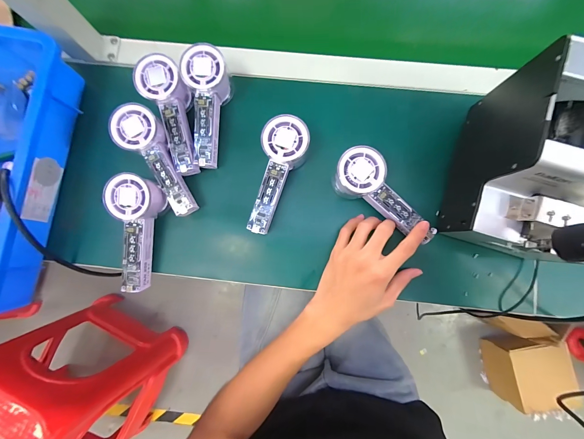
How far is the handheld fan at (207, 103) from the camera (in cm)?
35.6
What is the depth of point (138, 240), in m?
0.318
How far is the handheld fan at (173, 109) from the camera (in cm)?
35.7
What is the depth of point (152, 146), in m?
0.320
